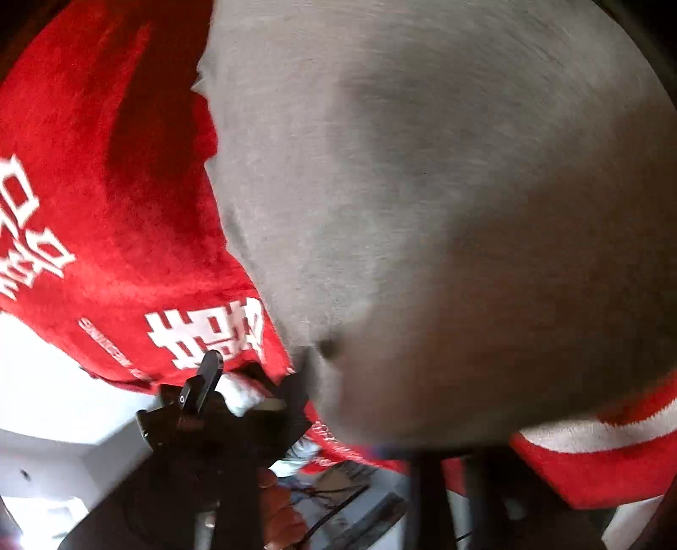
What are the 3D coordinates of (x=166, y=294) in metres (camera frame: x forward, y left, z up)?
(0.419, 0.306, -0.011)

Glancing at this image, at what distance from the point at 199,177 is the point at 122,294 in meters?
0.283

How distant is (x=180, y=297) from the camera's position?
0.448 metres

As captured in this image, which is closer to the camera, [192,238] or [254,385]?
[192,238]

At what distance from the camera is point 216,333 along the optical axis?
0.604 metres

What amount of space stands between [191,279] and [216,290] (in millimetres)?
74

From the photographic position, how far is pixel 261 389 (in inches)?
36.00

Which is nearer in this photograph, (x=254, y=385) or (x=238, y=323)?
(x=238, y=323)

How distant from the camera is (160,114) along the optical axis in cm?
16.5

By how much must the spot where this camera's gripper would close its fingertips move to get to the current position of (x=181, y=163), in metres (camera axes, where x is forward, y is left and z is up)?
(0.097, 0.162, 0.171)

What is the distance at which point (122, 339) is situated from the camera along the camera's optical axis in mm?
474

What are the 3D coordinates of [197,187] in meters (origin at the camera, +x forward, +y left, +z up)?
(0.266, 0.158, 0.120)

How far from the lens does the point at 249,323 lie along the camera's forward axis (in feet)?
2.120

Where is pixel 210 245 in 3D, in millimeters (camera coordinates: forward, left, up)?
(361, 182, 64)

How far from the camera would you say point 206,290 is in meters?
0.456

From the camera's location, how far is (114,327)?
1.410 ft

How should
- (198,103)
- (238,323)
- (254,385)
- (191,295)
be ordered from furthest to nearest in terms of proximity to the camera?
1. (254,385)
2. (238,323)
3. (191,295)
4. (198,103)

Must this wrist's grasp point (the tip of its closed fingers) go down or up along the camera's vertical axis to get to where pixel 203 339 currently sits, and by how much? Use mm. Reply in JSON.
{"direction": "down", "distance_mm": 95}

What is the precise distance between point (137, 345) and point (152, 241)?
15.45 inches

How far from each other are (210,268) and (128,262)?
0.142 meters

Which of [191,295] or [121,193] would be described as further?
[191,295]

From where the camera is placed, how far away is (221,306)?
1.724 ft

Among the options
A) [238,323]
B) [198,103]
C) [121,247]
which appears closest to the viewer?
[198,103]

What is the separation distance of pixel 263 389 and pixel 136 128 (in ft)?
3.054

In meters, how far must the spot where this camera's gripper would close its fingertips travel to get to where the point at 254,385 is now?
0.891

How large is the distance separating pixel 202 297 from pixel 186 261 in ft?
0.439
